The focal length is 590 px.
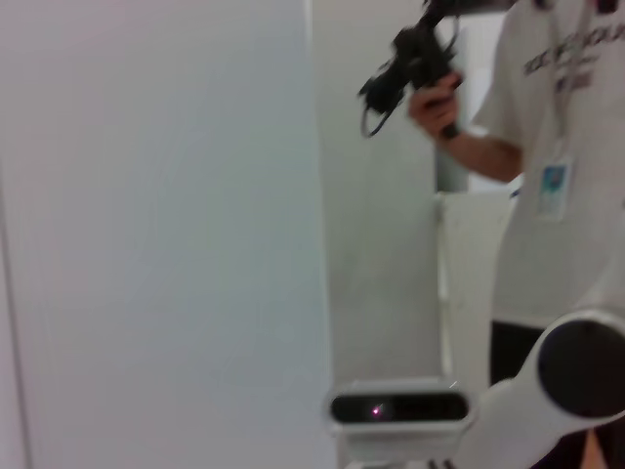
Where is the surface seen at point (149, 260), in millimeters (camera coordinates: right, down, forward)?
(-195, 30, 746)

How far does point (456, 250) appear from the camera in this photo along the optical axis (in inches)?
73.55

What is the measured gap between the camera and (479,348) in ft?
5.974

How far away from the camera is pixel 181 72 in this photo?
72.0 centimetres

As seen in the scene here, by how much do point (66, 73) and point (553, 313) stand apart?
822 mm

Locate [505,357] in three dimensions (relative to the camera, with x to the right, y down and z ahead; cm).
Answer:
(36.6, 22.2, 109.9)

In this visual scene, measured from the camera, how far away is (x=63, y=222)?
2.417 ft

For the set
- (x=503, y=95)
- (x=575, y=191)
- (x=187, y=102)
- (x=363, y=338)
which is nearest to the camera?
(x=187, y=102)

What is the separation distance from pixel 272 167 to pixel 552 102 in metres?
0.541

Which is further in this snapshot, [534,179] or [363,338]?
[363,338]

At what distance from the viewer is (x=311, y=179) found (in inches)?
29.29

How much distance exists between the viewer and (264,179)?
74.0 centimetres

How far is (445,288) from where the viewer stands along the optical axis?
1906 millimetres

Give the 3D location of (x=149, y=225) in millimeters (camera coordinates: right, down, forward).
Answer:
(-194, -14, 741)

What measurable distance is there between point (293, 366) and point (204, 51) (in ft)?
1.334

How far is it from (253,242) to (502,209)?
4.111ft

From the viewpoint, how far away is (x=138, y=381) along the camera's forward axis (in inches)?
29.91

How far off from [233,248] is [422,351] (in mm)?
1312

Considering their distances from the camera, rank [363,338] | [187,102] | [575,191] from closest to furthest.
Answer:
[187,102], [575,191], [363,338]

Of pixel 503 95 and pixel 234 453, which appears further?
pixel 503 95

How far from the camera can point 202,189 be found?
29.07 inches

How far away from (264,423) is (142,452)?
0.524ft

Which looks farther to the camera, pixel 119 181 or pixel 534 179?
pixel 534 179
